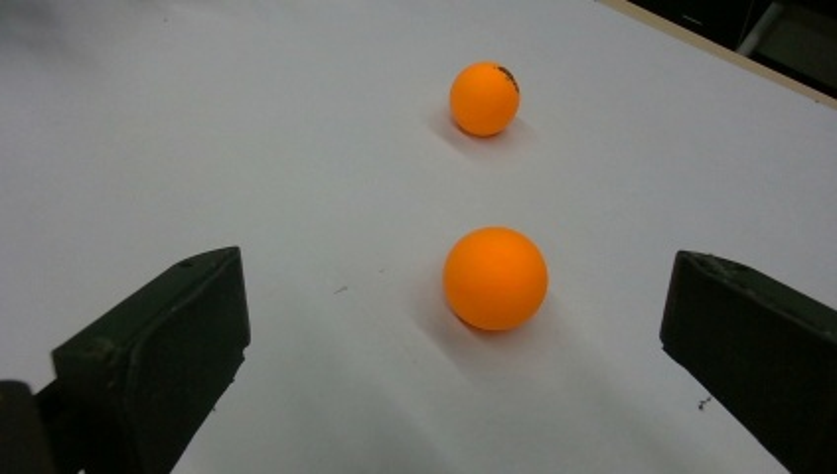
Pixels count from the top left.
Quick one: is the orange ball @ (496, 265) under 7.6cm wide?
1: No 2: Yes
Answer: 2: Yes
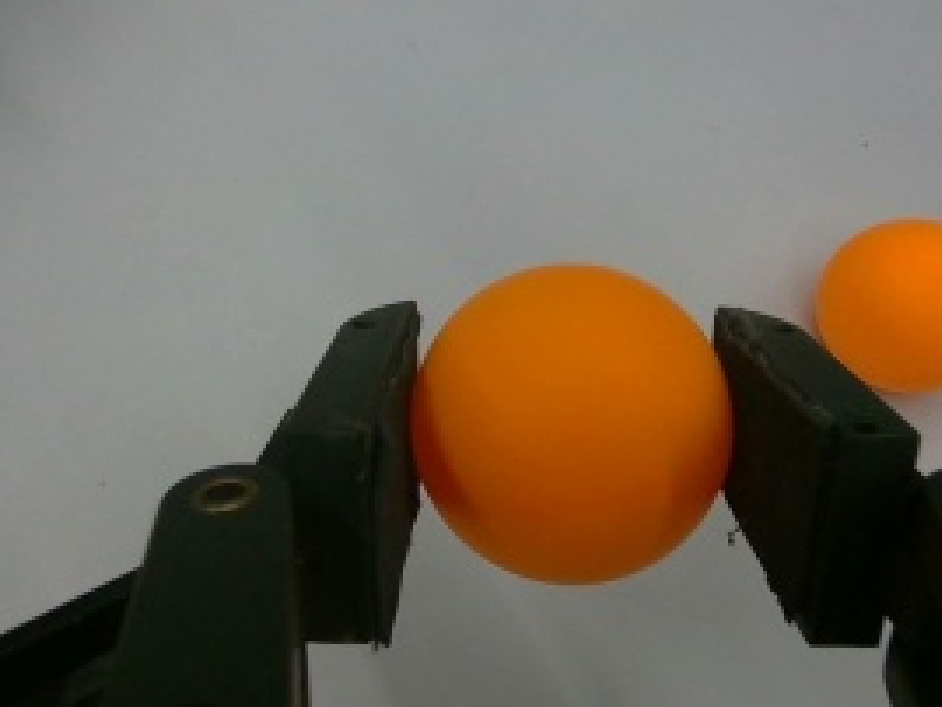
Quick one: is the small orange ping-pong ball @ (569, 400) under 2cm wide?
1: Yes 2: No
Answer: 2: No
